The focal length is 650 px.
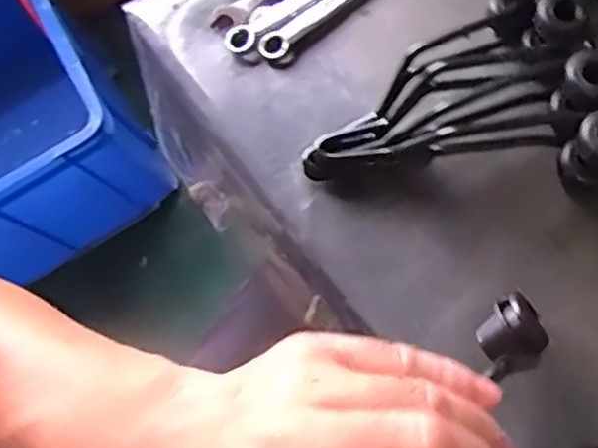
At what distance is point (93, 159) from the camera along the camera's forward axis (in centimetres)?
107.8

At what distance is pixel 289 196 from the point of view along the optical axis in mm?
423

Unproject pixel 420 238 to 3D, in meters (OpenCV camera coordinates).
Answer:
(0.076, 0.009, 0.400)

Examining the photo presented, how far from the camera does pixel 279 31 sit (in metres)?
0.46

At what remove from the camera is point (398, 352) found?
0.23 m

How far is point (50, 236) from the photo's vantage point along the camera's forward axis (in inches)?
46.89

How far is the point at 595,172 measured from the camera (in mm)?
336

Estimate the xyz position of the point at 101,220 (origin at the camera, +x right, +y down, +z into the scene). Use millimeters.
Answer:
(-313, -16, 1219)

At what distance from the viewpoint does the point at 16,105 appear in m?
1.40

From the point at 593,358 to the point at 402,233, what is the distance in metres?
0.13

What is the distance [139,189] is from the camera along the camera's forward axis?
3.971 feet

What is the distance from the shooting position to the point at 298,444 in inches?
7.91

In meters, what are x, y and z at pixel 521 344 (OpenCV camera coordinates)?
(0.115, 0.062, 0.328)
